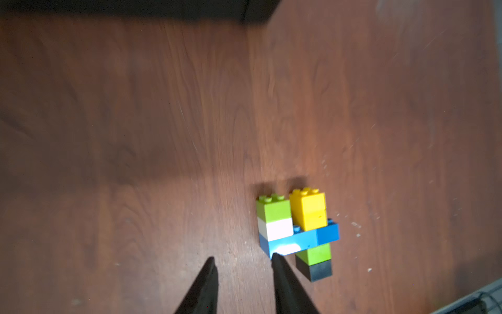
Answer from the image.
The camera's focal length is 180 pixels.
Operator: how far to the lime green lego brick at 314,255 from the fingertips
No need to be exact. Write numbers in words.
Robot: Fourteen centimetres
